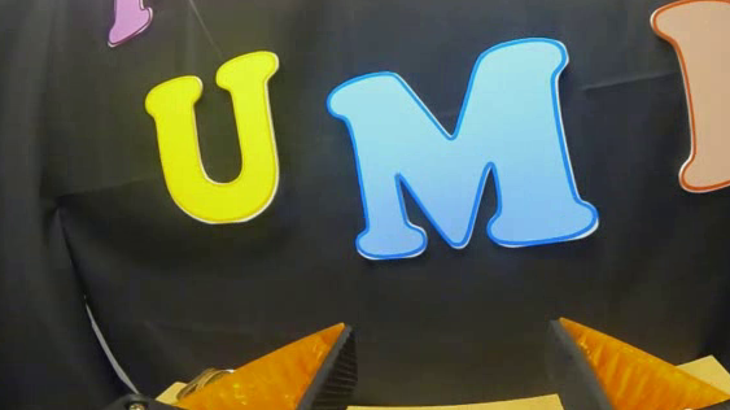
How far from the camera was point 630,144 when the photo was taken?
0.440m

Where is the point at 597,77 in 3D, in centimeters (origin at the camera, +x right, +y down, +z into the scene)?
(29.0, -18.0, 43.9)

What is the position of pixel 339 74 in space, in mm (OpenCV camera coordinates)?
(-42, -211, 573)

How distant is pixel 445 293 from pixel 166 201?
52.2 centimetres

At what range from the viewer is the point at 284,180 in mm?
635

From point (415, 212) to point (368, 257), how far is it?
109mm

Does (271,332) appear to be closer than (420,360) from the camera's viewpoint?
No

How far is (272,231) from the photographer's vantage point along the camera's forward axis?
660 mm

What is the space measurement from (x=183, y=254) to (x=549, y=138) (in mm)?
660

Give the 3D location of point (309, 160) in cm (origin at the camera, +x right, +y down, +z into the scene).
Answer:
(-8.4, -7.4, 61.4)

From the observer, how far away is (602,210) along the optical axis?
472 mm

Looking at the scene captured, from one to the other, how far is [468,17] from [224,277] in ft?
2.039

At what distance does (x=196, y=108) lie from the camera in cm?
66.7

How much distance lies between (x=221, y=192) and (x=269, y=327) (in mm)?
279

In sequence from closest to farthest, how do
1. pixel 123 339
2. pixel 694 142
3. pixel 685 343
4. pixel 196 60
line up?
pixel 694 142
pixel 685 343
pixel 196 60
pixel 123 339

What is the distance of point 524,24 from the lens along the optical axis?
18.20 inches

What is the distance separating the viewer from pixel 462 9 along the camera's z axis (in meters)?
0.490

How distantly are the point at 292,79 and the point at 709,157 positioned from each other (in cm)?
61.6

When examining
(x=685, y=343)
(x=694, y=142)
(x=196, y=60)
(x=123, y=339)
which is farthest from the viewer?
(x=123, y=339)

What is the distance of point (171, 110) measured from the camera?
26.69 inches

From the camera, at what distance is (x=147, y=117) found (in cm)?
70.0

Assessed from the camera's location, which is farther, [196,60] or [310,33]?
[196,60]

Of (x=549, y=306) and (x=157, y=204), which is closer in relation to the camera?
(x=549, y=306)
